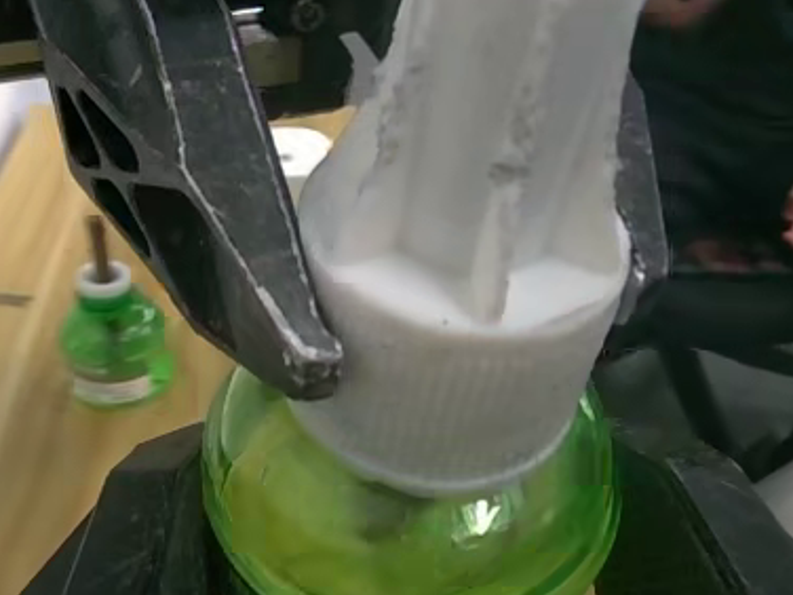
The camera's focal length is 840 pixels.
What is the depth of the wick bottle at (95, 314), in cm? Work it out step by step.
Actual size ≈ 3.4 cm
Edge pixels: (65, 322), (151, 300)
Size in the image = sqrt((151 - 65)^2 + (322 - 300)^2) = 89 px
Distance = focal length * actual size / size in the image = 840 * 3.4 / 89 = 32.1 cm
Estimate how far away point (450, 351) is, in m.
0.057
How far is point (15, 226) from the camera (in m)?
0.421
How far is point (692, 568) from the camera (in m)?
0.068
